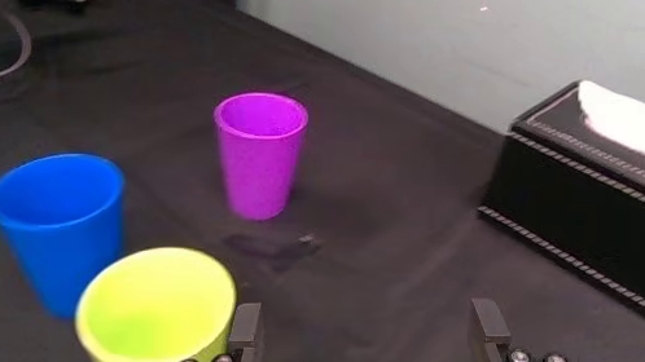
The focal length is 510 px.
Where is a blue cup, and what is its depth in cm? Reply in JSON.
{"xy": [57, 229], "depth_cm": 24.9}
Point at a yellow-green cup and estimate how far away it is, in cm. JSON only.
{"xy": [159, 338], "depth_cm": 25.9}
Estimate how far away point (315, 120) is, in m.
0.52
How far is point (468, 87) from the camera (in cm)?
84.7
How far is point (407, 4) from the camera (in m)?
0.88
